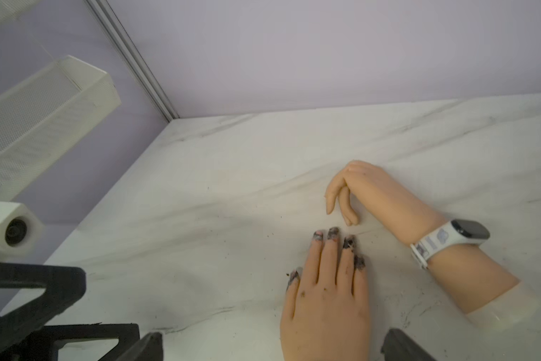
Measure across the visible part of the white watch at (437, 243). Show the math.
Actual span ≈ 6.1 cm
Opposite edges: (413, 255), (482, 224)
Span in the image = √((482 - 413)² + (255 - 224)²) = 76 px
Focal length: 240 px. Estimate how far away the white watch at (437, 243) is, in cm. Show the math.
Distance = focal length × actual span / span in the image = 240 × 6.1 / 76 = 19.3 cm
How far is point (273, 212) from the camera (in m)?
0.363
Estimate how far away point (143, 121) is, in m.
0.683
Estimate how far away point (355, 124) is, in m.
0.418
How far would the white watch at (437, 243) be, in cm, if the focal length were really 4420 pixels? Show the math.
Distance = focal length × actual span / span in the image = 4420 × 6.1 / 76 = 354.8 cm
